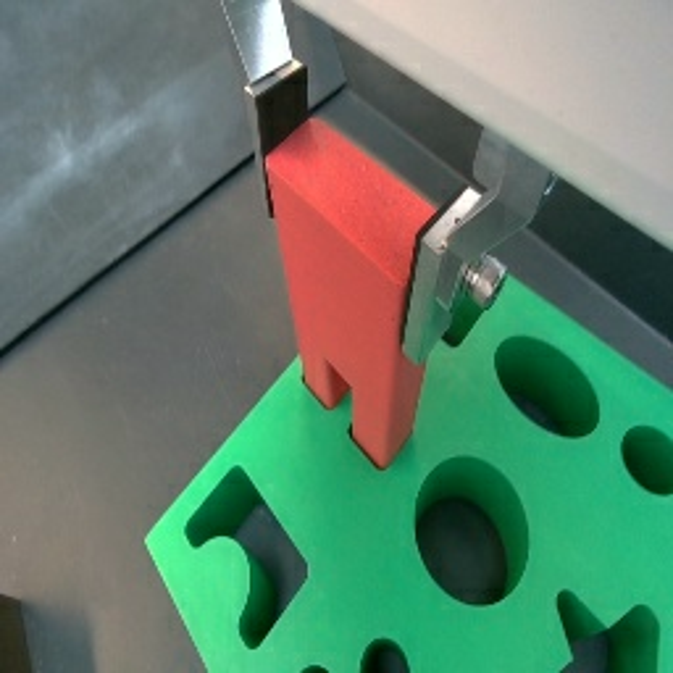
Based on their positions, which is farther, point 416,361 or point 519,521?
point 519,521

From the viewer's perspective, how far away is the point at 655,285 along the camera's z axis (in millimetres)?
259

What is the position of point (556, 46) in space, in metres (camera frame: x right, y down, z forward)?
(0.034, -0.033, 0.061)

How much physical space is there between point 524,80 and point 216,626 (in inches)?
7.95

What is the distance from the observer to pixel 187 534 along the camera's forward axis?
0.215 m

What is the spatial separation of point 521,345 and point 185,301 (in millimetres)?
259

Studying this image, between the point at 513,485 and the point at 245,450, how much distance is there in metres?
0.139

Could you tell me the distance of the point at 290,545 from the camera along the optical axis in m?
0.248

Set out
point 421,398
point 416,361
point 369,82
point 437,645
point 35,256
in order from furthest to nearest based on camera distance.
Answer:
1. point 369,82
2. point 35,256
3. point 421,398
4. point 437,645
5. point 416,361

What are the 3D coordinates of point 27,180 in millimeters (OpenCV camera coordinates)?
(-258, -100, 348)

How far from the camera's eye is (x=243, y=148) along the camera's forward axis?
40.1cm

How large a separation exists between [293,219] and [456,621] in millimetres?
146

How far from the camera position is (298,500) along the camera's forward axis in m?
0.211

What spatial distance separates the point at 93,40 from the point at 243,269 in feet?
0.676

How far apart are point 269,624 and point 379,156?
0.300 meters

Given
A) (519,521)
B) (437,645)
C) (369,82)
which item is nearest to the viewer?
(437,645)

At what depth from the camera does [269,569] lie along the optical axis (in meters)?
0.244

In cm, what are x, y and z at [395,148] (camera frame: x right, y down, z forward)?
(6.2, -13.1, 38.1)

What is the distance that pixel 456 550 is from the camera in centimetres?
23.4

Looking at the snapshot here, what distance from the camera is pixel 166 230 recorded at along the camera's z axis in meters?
0.385

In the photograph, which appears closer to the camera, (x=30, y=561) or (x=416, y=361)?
(x=416, y=361)

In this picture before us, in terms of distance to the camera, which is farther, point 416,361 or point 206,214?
point 206,214

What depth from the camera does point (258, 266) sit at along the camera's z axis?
34.9 centimetres
